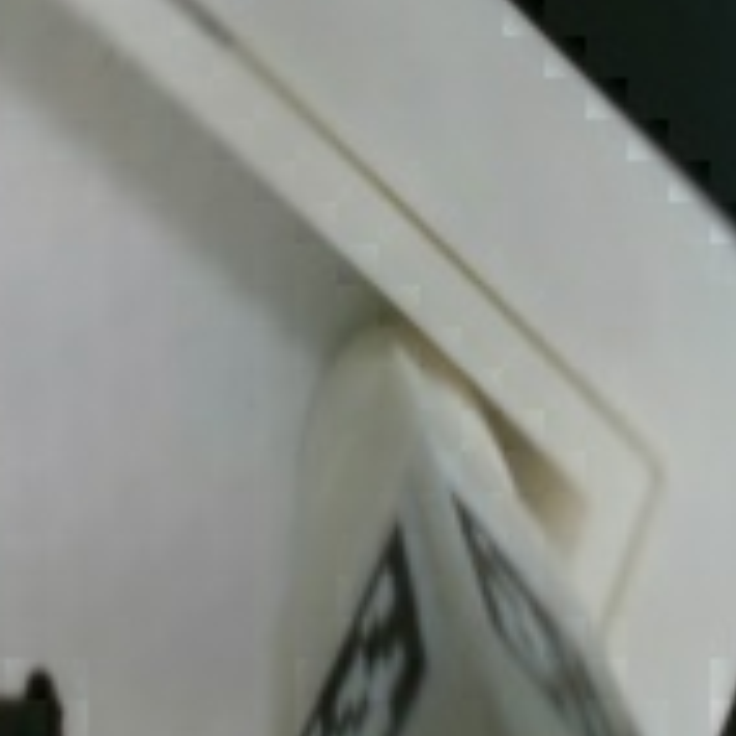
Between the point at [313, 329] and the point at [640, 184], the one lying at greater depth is the point at [313, 329].
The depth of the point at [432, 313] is 11.6 centimeters.
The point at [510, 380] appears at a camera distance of 11.8 centimeters.
